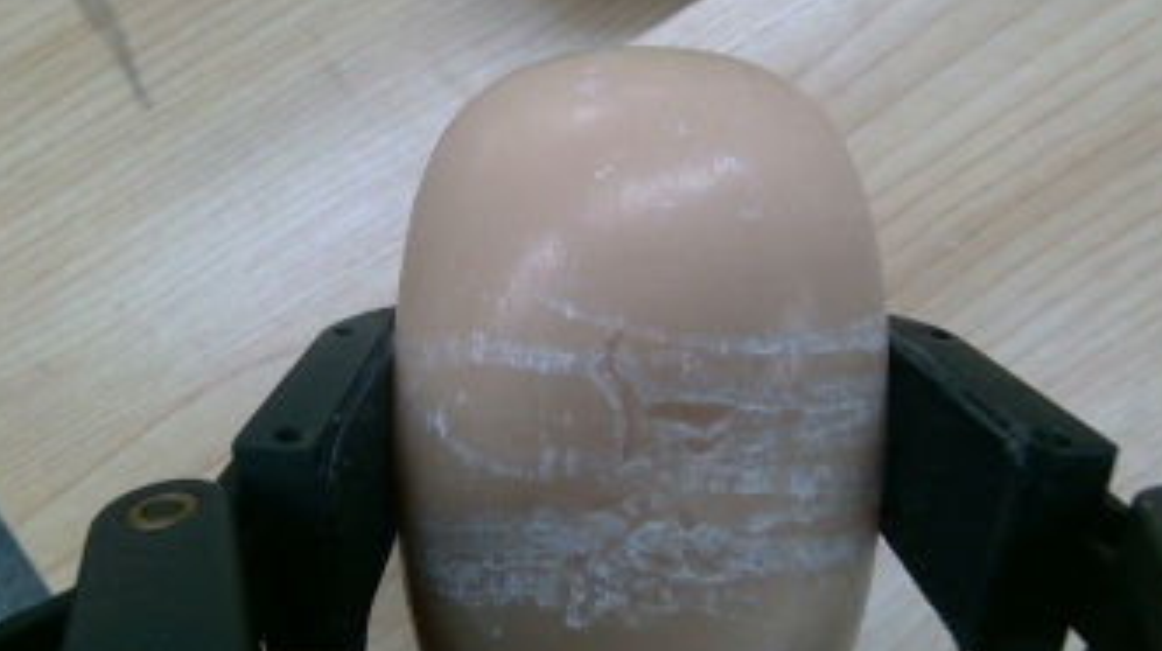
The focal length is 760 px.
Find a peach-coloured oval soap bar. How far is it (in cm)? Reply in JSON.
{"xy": [642, 355], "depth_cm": 7.2}
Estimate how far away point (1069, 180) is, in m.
0.146
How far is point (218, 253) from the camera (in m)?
0.149
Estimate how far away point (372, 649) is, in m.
0.155
